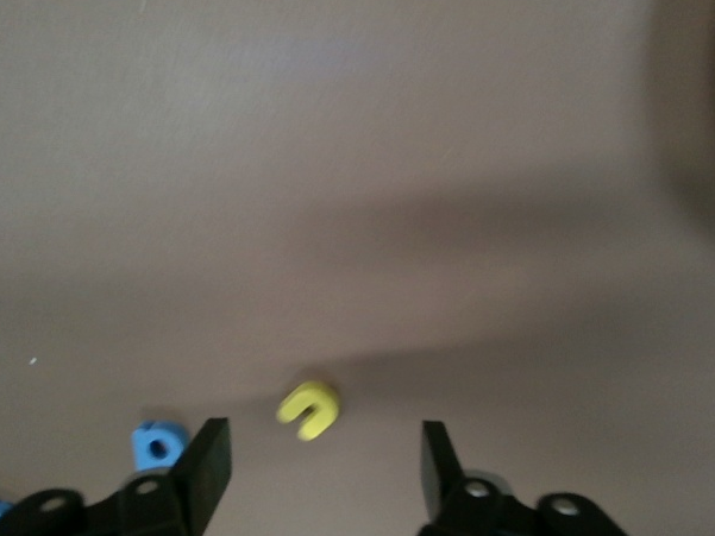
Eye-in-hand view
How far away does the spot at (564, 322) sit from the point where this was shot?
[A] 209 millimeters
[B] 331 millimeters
[A]
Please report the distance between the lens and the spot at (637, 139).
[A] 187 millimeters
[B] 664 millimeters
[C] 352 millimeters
[A]
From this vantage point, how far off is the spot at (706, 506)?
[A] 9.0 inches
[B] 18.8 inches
[A]
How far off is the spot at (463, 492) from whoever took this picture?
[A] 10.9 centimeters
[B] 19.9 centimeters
[A]
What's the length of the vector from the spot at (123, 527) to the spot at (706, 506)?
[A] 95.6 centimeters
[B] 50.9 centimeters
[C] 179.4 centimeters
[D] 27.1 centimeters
[D]
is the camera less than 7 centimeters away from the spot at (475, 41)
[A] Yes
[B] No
[B]
